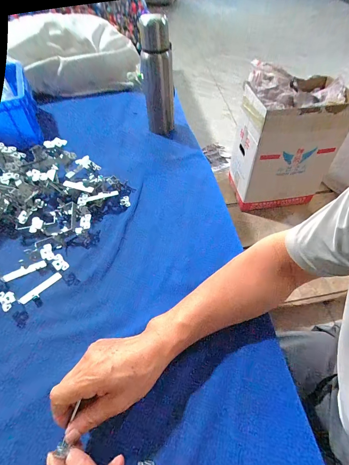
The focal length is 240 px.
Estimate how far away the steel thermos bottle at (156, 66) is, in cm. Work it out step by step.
Opposite edges: (154, 13), (160, 135)
Real span ≈ 30.4 cm
Apparent span = √((160 - 154)² + (135 - 13)²) = 122 px
Distance = focal length · real span / apparent span = 240 · 30.4 / 122 = 59.8 cm
